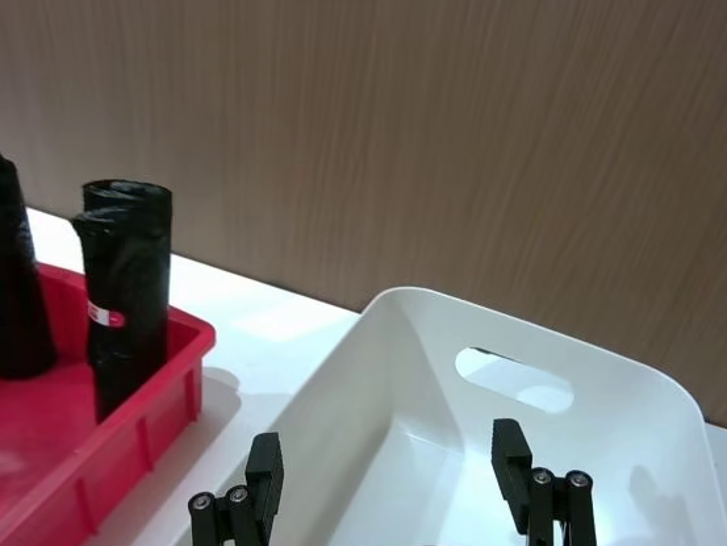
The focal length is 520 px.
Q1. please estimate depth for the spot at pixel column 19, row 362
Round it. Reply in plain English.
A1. The depth is 36 cm.

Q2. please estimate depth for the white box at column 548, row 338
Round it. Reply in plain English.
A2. The depth is 32 cm.

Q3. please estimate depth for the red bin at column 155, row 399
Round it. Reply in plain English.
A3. The depth is 29 cm.

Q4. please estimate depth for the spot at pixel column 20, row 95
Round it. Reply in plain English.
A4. The depth is 52 cm.

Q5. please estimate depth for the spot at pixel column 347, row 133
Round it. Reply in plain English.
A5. The depth is 43 cm.

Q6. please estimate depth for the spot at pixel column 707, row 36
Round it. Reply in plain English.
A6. The depth is 32 cm.

